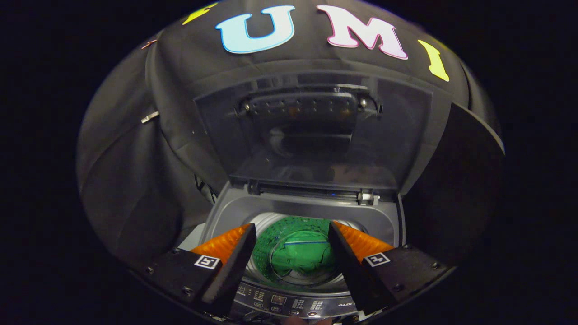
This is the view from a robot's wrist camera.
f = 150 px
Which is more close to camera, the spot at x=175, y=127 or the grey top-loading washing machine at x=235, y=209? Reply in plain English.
Looks like the grey top-loading washing machine at x=235, y=209.

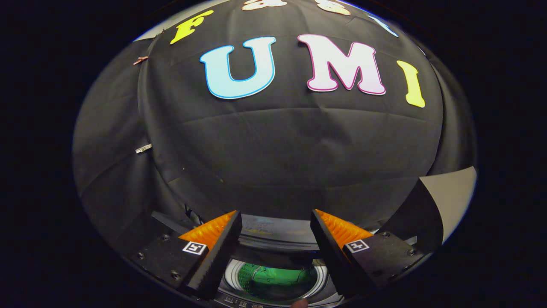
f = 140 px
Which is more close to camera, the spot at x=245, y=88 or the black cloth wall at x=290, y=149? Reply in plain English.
Looks like the spot at x=245, y=88.

